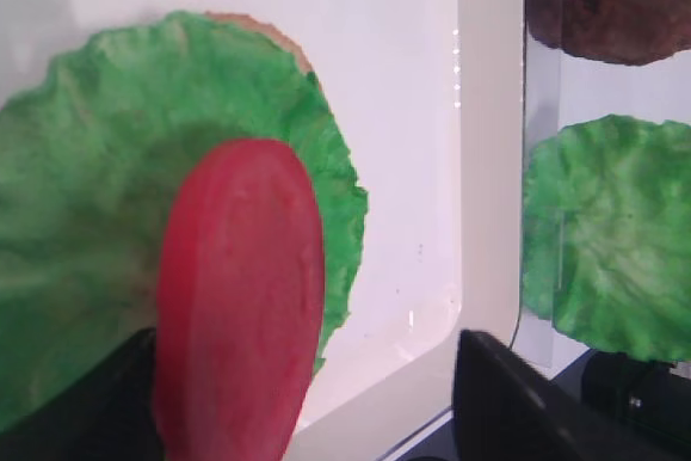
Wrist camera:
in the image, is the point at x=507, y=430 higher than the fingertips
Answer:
no
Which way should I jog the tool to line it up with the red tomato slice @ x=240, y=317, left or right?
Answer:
left
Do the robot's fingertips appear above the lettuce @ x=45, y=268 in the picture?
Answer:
no
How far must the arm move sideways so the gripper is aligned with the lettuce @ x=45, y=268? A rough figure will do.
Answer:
left 2 inches
